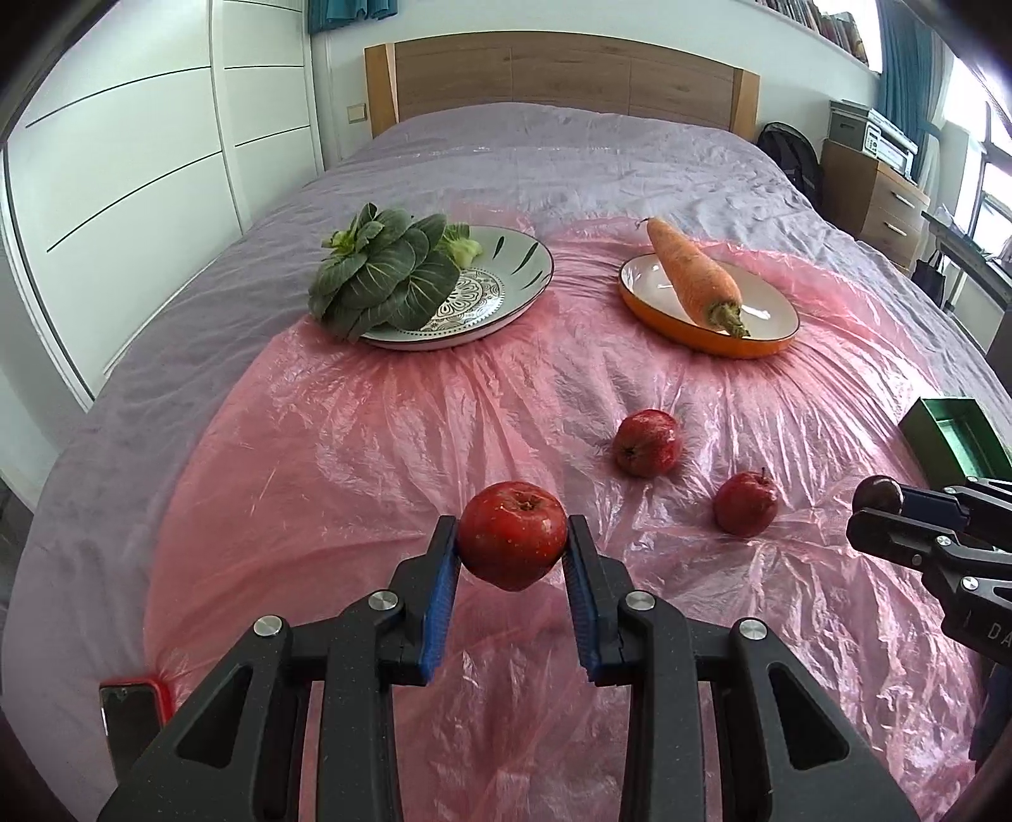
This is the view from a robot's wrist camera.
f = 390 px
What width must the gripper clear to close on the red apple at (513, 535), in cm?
3
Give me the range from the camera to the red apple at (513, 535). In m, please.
0.10
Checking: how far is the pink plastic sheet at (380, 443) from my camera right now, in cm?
19
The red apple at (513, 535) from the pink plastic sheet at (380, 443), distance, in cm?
11
